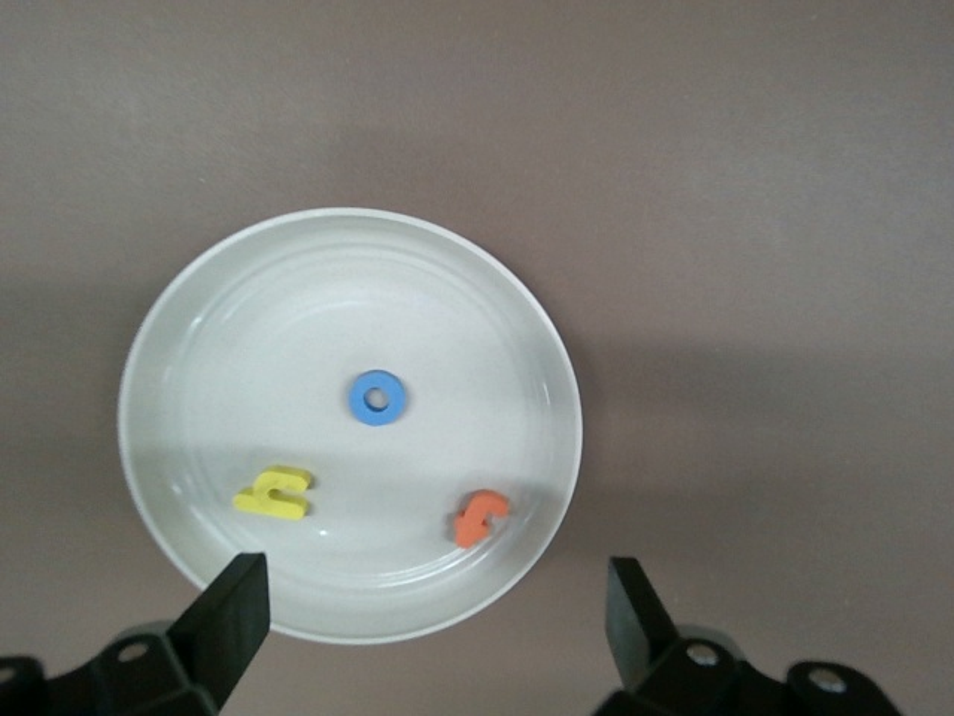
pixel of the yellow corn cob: can't see any yellow corn cob
